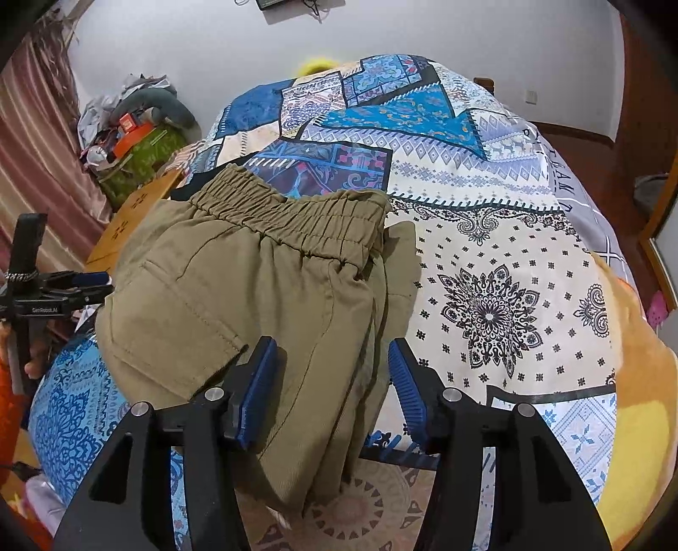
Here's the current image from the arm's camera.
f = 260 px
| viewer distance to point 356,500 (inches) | 3.2 |
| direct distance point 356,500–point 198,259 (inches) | 6.1 |
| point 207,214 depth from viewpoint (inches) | 7.3 |
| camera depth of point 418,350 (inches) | 5.5 |
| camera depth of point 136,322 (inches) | 4.5 |
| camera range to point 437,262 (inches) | 8.3 |
